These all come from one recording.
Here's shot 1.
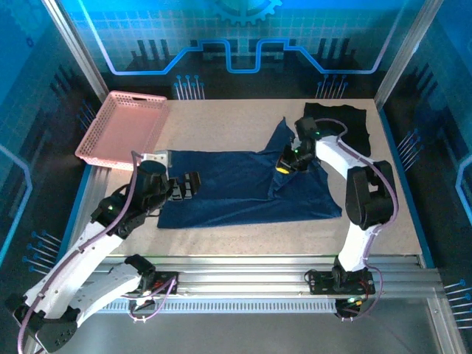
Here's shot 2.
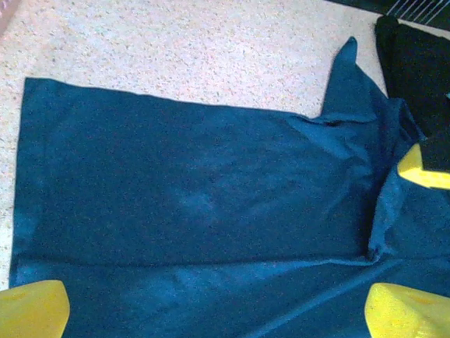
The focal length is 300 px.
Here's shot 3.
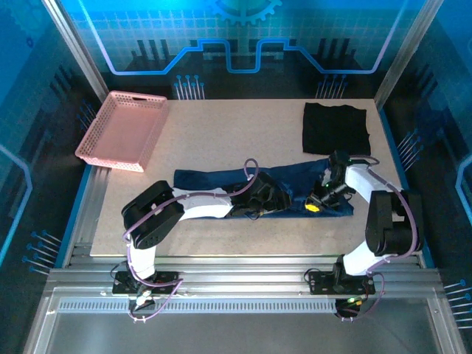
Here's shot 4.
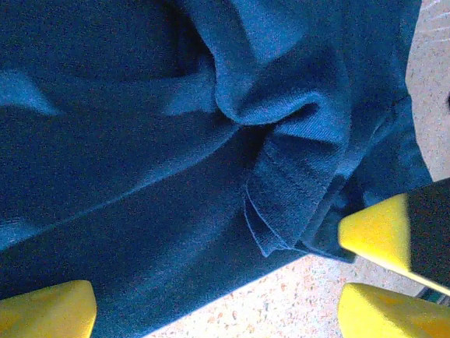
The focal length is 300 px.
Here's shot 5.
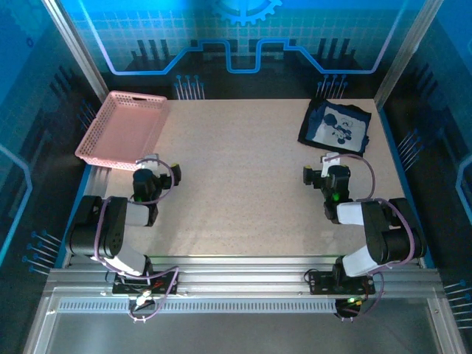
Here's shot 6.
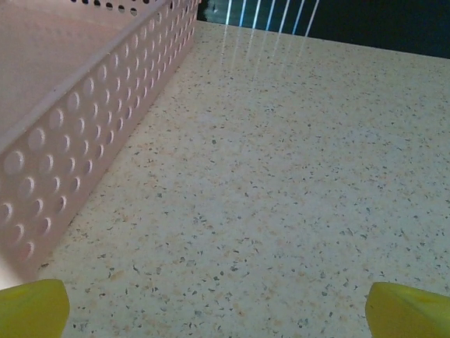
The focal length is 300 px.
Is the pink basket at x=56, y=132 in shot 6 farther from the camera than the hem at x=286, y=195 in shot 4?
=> Yes.
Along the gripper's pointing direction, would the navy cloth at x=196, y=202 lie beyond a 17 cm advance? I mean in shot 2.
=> Yes.
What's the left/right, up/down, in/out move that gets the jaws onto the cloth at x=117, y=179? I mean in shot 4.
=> Left 3.4 cm, up 2.8 cm, forward 2.5 cm.
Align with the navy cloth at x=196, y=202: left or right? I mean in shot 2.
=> Left.
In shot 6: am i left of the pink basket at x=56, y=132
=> No.
